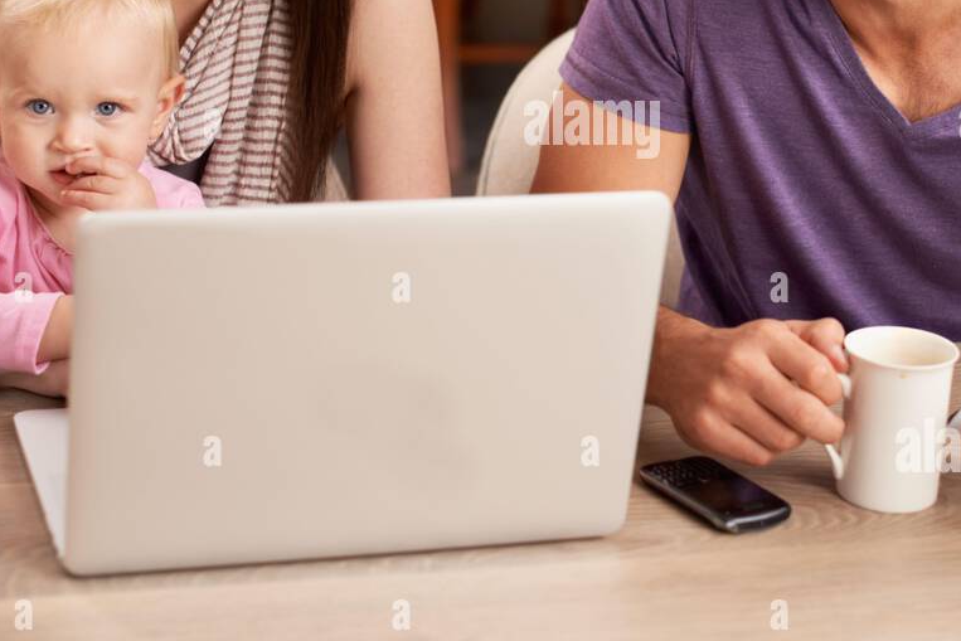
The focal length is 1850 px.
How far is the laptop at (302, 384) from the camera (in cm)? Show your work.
Opposite edges: (14, 417), (648, 380)
Physical size across the line of sight ~ 36.9 cm
Size in pixels = sqrt((648 - 14)**2 + (417 - 380)**2) = 635 px
Distance = focal length * physical size / size in pixels = 1850 * 36.9 / 635 = 107.5 cm
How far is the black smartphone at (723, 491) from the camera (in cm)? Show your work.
Opposite edges: (639, 469), (790, 513)
Physical size across the line of sight ~ 10.8 cm
Size in pixels = sqrt((790 - 639)**2 + (513 - 469)**2) = 157 px
Distance = focal length * physical size / size in pixels = 1850 * 10.8 / 157 = 127.3 cm
